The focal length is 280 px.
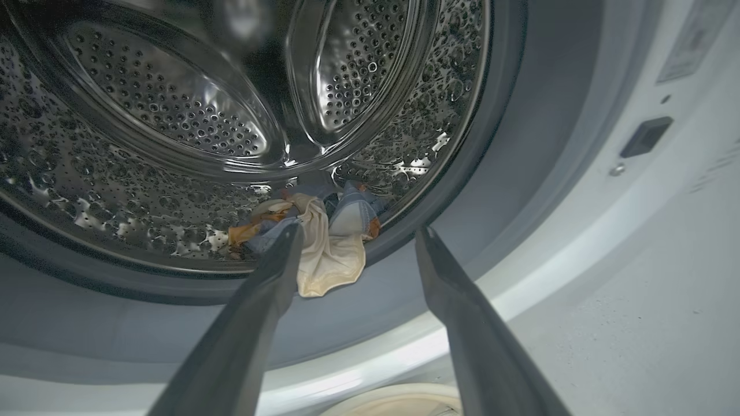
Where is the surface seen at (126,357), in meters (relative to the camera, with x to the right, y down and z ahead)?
(-0.160, 0.104, 0.182)

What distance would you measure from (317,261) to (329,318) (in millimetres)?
53

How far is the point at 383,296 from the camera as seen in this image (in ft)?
0.832

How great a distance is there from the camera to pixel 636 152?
0.489 feet

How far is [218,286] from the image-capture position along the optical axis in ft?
0.847

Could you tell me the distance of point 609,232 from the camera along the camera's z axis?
7.88 inches

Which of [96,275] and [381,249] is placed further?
[381,249]

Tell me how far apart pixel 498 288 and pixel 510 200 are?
11.5cm

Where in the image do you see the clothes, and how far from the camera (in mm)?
[329, 255], 279 mm

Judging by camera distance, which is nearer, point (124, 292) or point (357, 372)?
point (124, 292)

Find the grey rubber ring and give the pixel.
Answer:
[508,173]

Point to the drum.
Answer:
[162,104]

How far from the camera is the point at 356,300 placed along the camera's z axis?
0.260 m

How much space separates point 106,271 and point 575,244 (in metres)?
0.354

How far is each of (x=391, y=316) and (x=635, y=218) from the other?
0.629 ft

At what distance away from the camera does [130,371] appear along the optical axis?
17.9 centimetres

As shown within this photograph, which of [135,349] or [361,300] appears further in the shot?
[361,300]

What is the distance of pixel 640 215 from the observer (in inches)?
7.23

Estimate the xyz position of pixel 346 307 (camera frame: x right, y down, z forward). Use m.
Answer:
(-0.019, 0.097, 0.258)

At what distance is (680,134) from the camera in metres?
0.144
